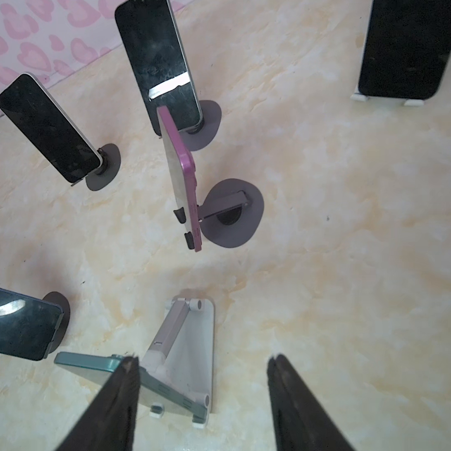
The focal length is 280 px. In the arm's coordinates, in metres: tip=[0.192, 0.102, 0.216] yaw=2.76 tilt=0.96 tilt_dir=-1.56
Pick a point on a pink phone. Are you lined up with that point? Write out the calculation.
Pink phone: pixel (180, 156)
Where the gripper would land if lowered straight down: (302, 348)
Error right in the picture ≈ -0.041 m
Error up in the picture ≈ 0.121 m
Picture right, in the arm's axes = (cos(yaw), sin(yaw)) = (cos(2.76), sin(2.76)) = (-0.928, 0.372)
Picture up, in the arm's axes = (-sin(yaw), cos(yaw)) = (-0.372, -0.928)
Move = error right * picture right + error up * picture up = -0.041 * (-0.928, 0.372) + 0.121 * (-0.372, -0.928) = (-0.007, -0.128) m
New position = tip + move = (0.192, 0.102) + (-0.007, -0.128) = (0.185, -0.026) m
Distance to move = sqrt((-0.007)^2 + (-0.128)^2) = 0.128 m
Lined up (within 0.02 m)? 0.128 >= 0.02, so no
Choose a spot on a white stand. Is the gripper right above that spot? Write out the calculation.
White stand: pixel (177, 361)
Where the gripper would land if lowered straight down: (302, 348)
Error right in the picture ≈ -0.139 m
Error up in the picture ≈ -0.014 m
Picture right, in the arm's axes = (cos(yaw), sin(yaw)) = (cos(2.76), sin(2.76)) = (-0.928, 0.372)
Picture up, in the arm's axes = (-sin(yaw), cos(yaw)) = (-0.372, -0.928)
Move = error right * picture right + error up * picture up = -0.139 * (-0.928, 0.372) + (-0.014) * (-0.372, -0.928) = (0.134, -0.039) m
New position = tip + move = (0.192, 0.102) + (0.134, -0.039) = (0.326, 0.063) m
Distance to move = sqrt(0.134^2 + (-0.039)^2) = 0.140 m
Lined up (within 0.02 m)? 0.140 >= 0.02, so no
